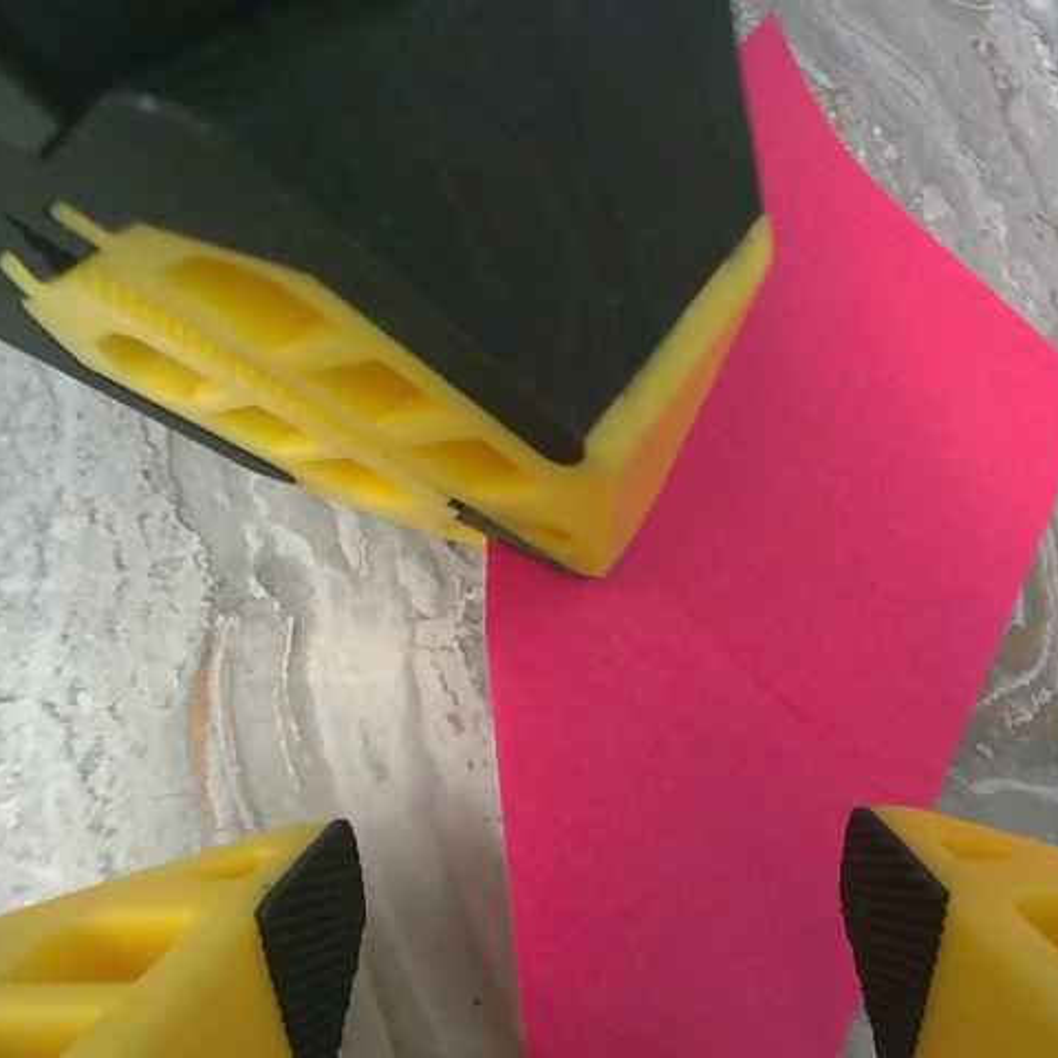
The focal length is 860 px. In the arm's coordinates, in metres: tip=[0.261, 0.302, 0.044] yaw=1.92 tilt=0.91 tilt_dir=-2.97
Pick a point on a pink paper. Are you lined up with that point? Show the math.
Pink paper: at (776, 662)
Spot straight below the gripper: (558, 874)
Error right in the image ≈ 0.033 m
Error up in the image ≈ 0.030 m
Image right, in the arm's axes = (cos(yaw), sin(yaw)) = (cos(1.92), sin(1.92)) = (-0.342, 0.940)
Image up, in the arm's axes = (-sin(yaw), cos(yaw)) = (-0.940, -0.342)
Move = error right × image right + error up × image up = 0.033 × (-0.342, 0.940) + 0.030 × (-0.940, -0.342) = (-0.039, 0.021) m
Goal = tip + move = (0.261, 0.302) + (-0.039, 0.021) = (0.222, 0.323) m
Distance to move = √((-0.039)² + 0.021²) = 0.044 m
Lined up (within 0.02 m)? 0.044 ≥ 0.02, so no
